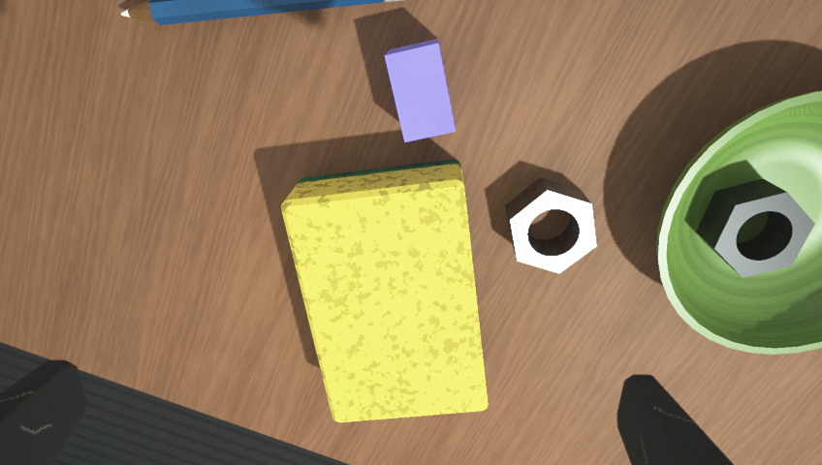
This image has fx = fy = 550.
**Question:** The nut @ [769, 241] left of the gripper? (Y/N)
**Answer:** N.

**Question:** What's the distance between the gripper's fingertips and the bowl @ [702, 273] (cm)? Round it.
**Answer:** roughly 19 cm

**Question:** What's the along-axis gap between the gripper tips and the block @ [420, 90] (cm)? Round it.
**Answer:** About 12 cm along the axis.

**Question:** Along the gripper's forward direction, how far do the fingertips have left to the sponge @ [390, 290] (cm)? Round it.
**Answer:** 11 cm from the fingertips.

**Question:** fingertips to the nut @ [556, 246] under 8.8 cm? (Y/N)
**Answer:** N.

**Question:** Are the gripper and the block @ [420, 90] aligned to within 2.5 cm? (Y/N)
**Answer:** N.

